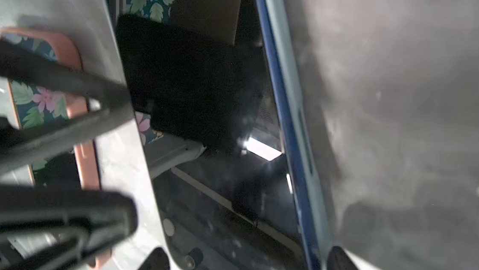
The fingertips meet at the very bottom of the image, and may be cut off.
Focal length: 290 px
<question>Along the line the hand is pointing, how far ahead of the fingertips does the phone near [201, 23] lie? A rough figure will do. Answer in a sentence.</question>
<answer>Ignoring sideways offset, the phone near [201, 23] is ahead of the fingertips along the gripper's pointing direction by 3 cm.</answer>
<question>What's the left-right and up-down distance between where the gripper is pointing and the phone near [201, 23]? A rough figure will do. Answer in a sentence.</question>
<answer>The horizontal and vertical correction to target the phone near [201, 23] is 1 cm left and 7 cm up.</answer>
